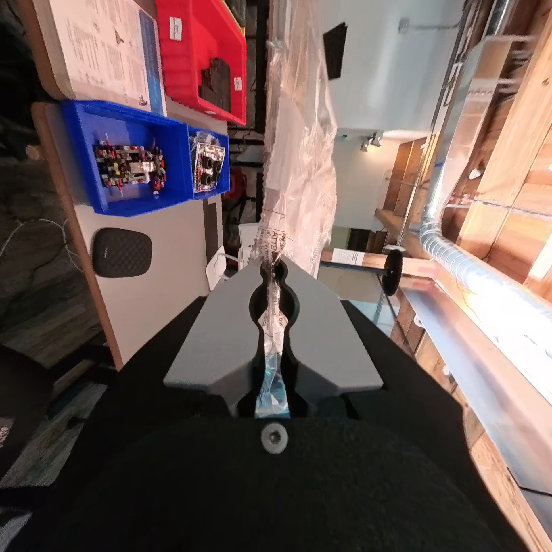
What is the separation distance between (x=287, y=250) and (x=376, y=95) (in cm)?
533.9

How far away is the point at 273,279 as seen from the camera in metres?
0.128

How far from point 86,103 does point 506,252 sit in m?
3.864

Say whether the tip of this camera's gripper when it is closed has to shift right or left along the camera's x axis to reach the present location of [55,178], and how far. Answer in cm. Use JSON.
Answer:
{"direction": "left", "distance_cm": 44.5}

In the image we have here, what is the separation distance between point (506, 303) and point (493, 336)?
54.5 centimetres

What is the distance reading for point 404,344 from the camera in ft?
16.182

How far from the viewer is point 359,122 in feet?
14.003

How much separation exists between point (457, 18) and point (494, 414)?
210.53 inches

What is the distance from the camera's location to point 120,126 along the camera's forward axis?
22.20 inches

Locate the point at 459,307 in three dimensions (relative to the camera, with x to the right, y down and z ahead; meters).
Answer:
(2.045, 0.347, 2.576)

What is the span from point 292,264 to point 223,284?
0.037 m

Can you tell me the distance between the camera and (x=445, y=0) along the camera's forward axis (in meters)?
3.448

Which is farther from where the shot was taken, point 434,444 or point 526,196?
point 526,196

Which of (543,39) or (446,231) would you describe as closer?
(543,39)

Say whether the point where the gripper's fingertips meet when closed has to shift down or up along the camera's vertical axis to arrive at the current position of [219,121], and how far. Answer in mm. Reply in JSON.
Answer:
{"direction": "up", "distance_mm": 632}

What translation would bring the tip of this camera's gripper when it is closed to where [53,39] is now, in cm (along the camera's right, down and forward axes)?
(-36.4, -37.1, 22.5)

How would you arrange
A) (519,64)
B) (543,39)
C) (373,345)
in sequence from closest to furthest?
(373,345), (543,39), (519,64)

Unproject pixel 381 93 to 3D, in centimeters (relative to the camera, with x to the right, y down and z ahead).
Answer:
(184.6, -318.4, 403.6)

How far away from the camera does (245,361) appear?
0.229 ft

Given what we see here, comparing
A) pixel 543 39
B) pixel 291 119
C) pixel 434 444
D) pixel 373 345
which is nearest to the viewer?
pixel 434 444

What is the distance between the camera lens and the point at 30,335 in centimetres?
107.7

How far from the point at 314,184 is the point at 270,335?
9.3 cm

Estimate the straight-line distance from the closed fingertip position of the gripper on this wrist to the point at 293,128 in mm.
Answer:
71

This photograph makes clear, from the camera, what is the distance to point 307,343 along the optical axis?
7.6 centimetres

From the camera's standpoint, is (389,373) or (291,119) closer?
(389,373)

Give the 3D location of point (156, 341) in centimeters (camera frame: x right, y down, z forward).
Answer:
(-3.9, 2.2, 7.6)

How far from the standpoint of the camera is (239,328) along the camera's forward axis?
8.1cm
